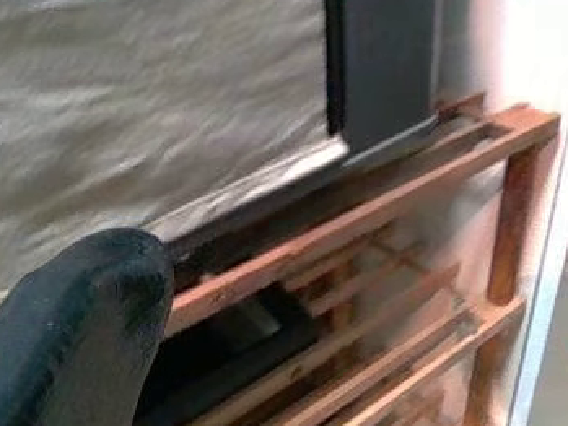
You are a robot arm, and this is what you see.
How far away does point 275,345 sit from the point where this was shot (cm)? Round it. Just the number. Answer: 53
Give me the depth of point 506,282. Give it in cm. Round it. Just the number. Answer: 58
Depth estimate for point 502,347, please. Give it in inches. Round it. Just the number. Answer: 26
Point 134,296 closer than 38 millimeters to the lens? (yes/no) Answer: No
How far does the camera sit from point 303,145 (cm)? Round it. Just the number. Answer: 34
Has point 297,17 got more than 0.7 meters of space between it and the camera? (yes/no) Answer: No
